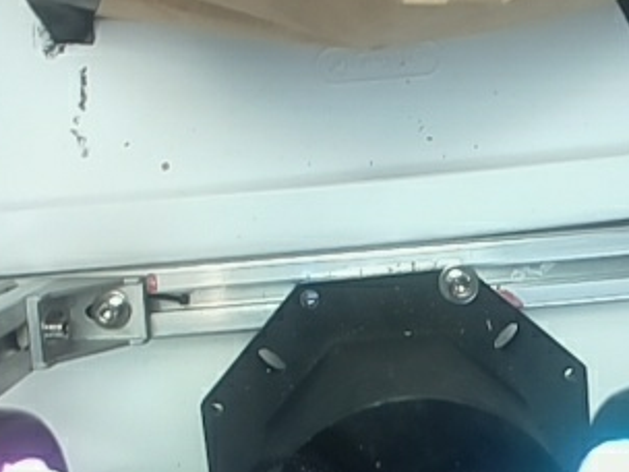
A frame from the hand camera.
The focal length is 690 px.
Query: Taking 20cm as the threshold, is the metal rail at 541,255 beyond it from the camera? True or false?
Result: True
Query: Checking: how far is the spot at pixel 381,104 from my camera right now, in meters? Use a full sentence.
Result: From where the picture was taken, the spot at pixel 381,104 is about 0.278m away.
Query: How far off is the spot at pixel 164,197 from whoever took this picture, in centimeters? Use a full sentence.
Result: The spot at pixel 164,197 has a depth from the camera of 28.2cm.
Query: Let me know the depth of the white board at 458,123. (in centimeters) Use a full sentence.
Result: The distance between the lens and the white board at 458,123 is 27.5cm.
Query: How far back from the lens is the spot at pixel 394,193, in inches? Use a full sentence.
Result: In camera coordinates, the spot at pixel 394,193 has a depth of 10.9in.
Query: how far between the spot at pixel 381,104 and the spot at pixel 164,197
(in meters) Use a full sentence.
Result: In the real scene, the spot at pixel 381,104 and the spot at pixel 164,197 are separated by 0.097m, point to point.
